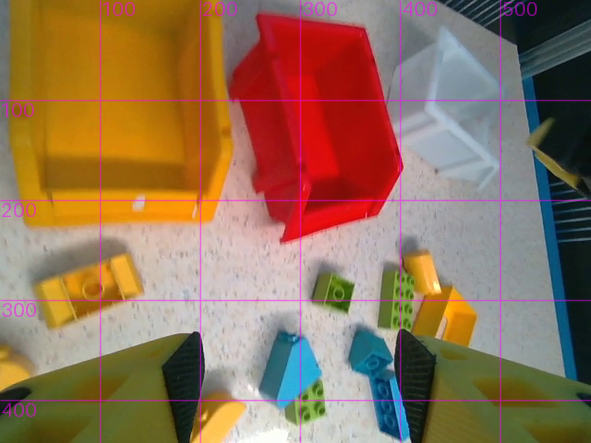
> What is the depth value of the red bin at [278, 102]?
About 27.3 centimeters.
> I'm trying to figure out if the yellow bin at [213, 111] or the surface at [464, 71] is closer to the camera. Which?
The yellow bin at [213, 111].
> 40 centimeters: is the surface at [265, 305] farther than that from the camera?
No.
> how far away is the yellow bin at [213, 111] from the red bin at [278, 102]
About 5.2 centimeters.
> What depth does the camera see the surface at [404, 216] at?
About 44.5 centimeters.
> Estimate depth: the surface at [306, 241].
About 36.2 centimeters.
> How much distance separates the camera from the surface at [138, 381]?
About 6.5 centimeters.
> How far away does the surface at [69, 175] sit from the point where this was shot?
About 25.6 centimeters.
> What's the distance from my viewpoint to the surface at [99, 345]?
About 25.3 centimeters.
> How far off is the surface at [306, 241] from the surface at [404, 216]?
About 15.2 centimeters.
